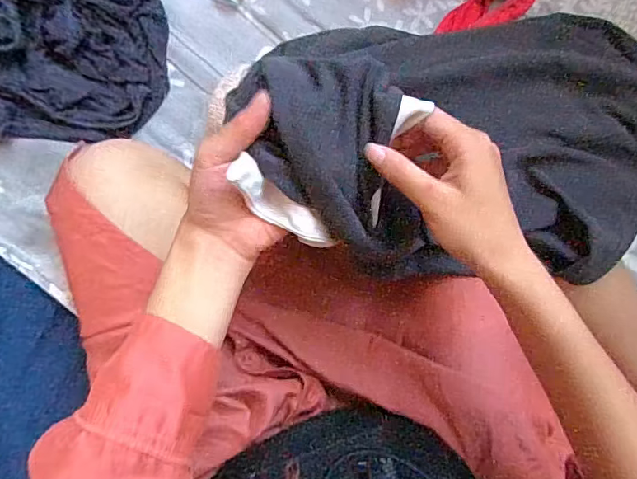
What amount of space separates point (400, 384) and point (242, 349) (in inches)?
5.87

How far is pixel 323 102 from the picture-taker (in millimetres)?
299

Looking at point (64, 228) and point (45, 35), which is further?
point (45, 35)

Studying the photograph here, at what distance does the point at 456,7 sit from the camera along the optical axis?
1.983 feet

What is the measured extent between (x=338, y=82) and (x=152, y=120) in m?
0.36

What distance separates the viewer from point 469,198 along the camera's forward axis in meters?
0.28

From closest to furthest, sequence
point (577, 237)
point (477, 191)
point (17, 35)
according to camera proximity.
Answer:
point (477, 191), point (577, 237), point (17, 35)

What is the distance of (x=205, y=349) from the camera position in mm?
331

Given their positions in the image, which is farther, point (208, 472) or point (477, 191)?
point (208, 472)

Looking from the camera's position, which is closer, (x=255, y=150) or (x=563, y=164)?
(x=255, y=150)

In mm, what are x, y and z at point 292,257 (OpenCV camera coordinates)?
(-22, 17, 476)

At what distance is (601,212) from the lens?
0.43 metres

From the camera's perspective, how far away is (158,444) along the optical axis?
1.031 feet

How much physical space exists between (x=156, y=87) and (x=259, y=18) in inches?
5.77

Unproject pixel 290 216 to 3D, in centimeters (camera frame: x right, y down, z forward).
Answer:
(-1.6, -1.5, 32.7)

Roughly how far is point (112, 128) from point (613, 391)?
1.845 feet

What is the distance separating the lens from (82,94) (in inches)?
23.30

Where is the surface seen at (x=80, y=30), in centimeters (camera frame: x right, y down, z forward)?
(-25.1, -22.6, 57.2)

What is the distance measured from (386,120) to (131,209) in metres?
0.28

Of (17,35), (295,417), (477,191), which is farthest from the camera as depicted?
(17,35)

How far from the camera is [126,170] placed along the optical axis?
0.50 meters

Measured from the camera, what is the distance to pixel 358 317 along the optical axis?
0.47 meters

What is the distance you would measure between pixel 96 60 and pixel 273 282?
1.090ft
